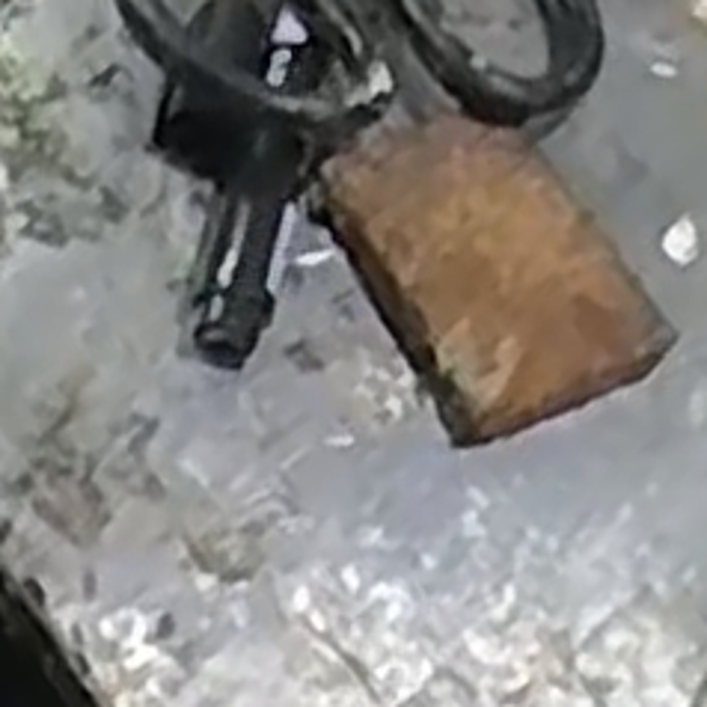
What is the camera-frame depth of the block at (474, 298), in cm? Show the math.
Edge pixels: (401, 115), (573, 411)
Physical size parallel to the image plane ≈ 7.2 cm
Size in pixels = √((573 − 401)² + (411 − 115)²) = 342 px
Focal length ≈ 2070 px
Depth = focal length × physical size ÷ size in pixels = 2070 × 7.2 ÷ 342 = 43.6 cm
